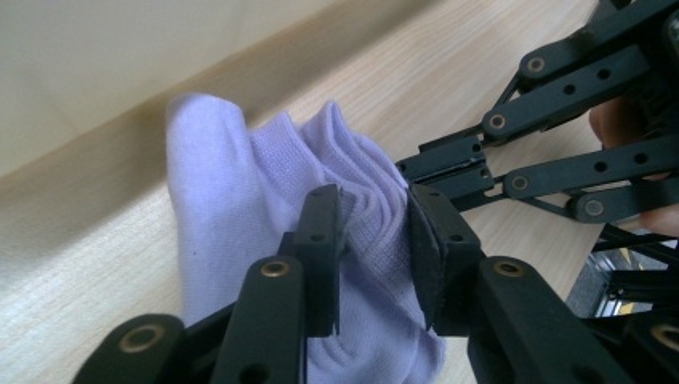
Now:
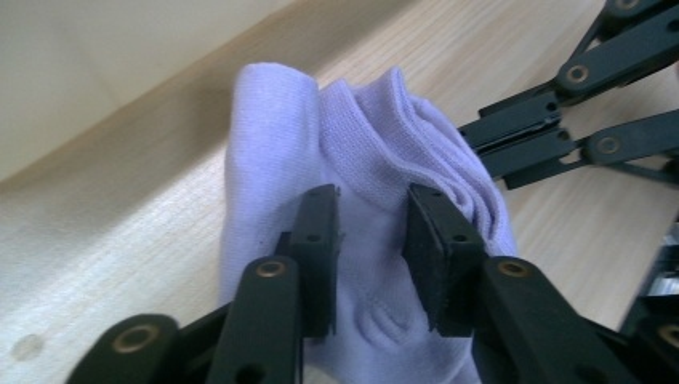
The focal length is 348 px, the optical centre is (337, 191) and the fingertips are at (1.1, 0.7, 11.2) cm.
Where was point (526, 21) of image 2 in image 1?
[467, 69]
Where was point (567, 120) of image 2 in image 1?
[489, 160]
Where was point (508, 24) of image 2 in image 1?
[451, 72]
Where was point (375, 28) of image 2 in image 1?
[329, 70]
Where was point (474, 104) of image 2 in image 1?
[417, 142]
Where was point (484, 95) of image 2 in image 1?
[427, 134]
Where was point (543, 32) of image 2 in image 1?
[482, 80]
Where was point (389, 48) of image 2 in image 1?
[342, 89]
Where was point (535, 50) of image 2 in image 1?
[475, 94]
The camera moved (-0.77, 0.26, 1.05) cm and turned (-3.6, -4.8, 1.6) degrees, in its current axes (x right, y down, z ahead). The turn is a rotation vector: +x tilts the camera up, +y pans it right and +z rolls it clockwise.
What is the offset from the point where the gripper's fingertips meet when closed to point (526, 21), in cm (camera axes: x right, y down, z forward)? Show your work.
Match in image 1: (467, 69)
Lens distortion: small
Without the rotation = (467, 69) rotated by (3.6, 4.8, -1.6) degrees = (501, 35)
Parallax in x = 501 - 526 = -25 px
Pixels from centre = 501 - 337 = 164 px
Depth = (focal length * move right - pixels from centre * move ahead) / parallax = (348 * (-0.77) - 164 * 1.05) / (-25) = (-267.96 - 172.2) / (-25) = -440.16 / (-25) = 17.6 cm
Right of the camera = (x - centre x) * depth / focal length = (526 - 337) * 17.6 / 348 = 9.6 cm
Down from the camera = (y - centre y) * depth / focal length = (21 - 191) * 17.6 / 348 = -8.6 cm
From the fingertips = (right, down, depth) - fingertips = (9.6, -8.6, 17.6) - (1.1, 0.7, 11.2) = (8.5, -9.3, 6.4) cm
Would closing now pinch that exact spot? no
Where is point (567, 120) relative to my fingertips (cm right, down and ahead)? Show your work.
Match in image 1: (489, 160)
Lens distortion: too large to triangulate
Depth ~ 16.3 cm
Right of the camera = (x - centre x) * depth / focal length = (567 - 337) * 16.3 / 348 = 10.8 cm
Down from the camera = (y - centre y) * depth / focal length = (120 - 191) * 16.3 / 348 = -3.3 cm
From the fingertips = (right, down, depth) - fingertips = (10.8, -3.3, 16.3) - (1.1, 0.7, 11.2) = (9.7, -4.0, 5.1) cm
Would closing now pinch that exact spot? no
